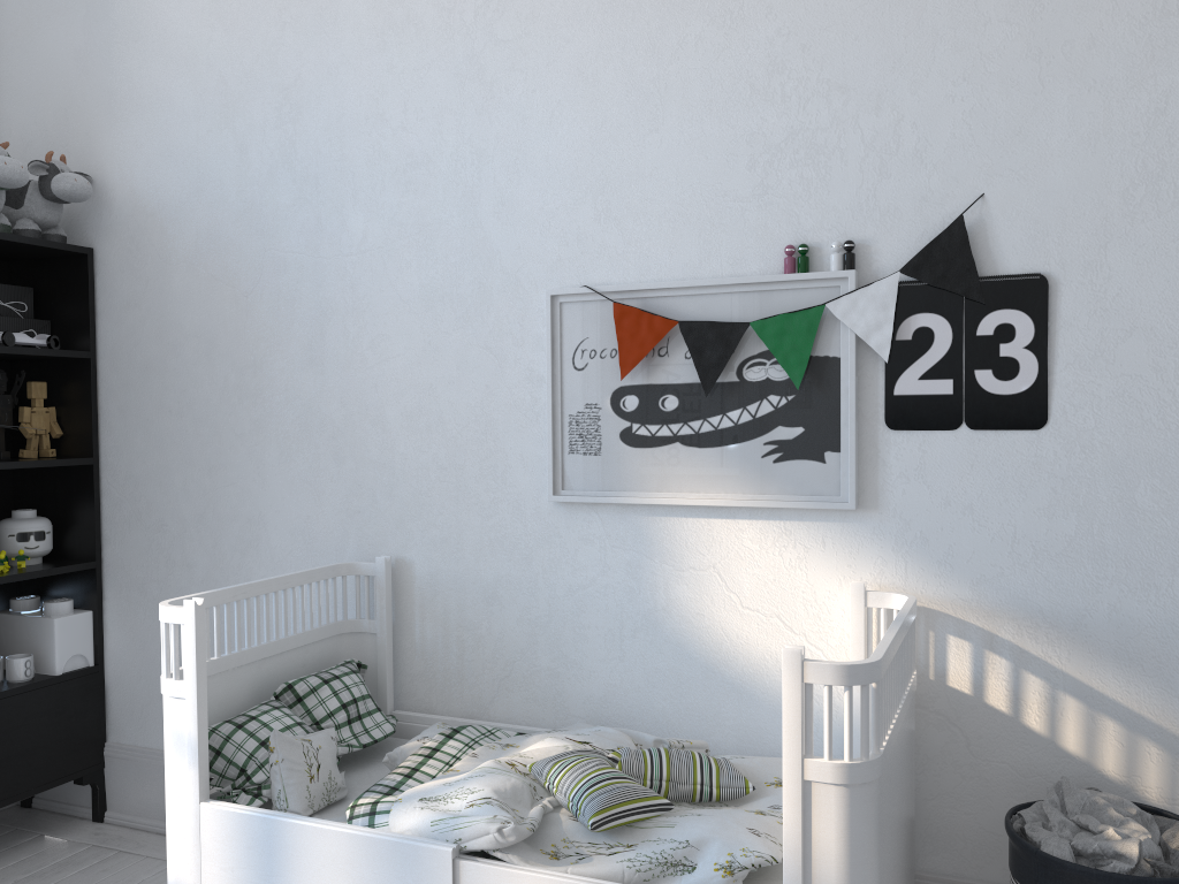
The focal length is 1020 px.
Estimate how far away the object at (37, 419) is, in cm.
294.4
